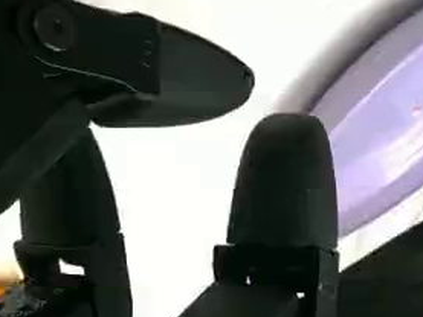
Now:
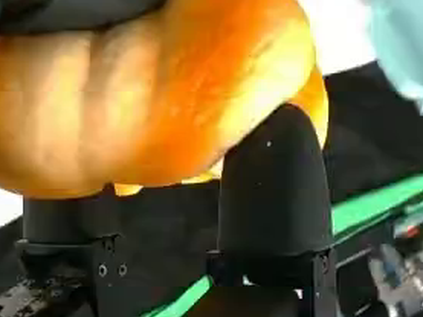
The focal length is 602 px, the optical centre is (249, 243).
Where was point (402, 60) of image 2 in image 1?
out of view
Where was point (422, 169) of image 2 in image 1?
out of view
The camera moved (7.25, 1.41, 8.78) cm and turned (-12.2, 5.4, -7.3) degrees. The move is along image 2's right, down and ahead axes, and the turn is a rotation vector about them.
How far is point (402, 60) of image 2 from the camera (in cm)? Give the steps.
Same point in image 1: out of view, so can't triangulate
Estimated depth ≈ 41.1 cm
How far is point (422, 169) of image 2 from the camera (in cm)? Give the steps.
Same point in image 1: out of view, so can't triangulate
Estimated depth ≈ 91.3 cm
